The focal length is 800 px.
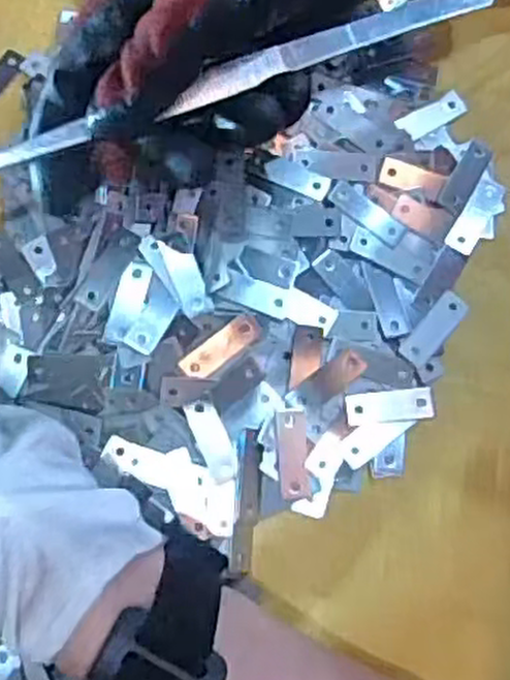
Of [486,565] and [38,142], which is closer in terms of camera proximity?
[38,142]

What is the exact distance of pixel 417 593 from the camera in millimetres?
314

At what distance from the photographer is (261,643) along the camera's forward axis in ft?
0.854

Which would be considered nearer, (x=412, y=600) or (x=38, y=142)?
(x=38, y=142)

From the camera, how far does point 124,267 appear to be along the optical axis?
1.072 ft

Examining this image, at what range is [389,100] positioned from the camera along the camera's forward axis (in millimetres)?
355

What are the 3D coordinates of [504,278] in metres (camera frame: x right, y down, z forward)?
(0.105, -0.027, 0.337)

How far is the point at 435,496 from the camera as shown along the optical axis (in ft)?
1.046

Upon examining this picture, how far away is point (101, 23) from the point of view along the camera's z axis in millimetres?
266

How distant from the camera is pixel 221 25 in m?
0.256

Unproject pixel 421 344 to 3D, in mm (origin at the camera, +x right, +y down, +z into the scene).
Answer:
(69, 1, 331)

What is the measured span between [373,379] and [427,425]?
28 mm

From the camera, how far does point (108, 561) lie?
0.772 ft

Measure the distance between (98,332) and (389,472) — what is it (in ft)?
0.420

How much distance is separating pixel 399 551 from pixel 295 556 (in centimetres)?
4.0

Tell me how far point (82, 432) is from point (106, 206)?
92mm

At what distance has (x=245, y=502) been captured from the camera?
32.5cm

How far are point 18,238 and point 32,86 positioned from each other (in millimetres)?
72

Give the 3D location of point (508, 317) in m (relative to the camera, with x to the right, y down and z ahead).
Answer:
(0.105, -0.010, 0.334)

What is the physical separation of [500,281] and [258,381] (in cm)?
11.0
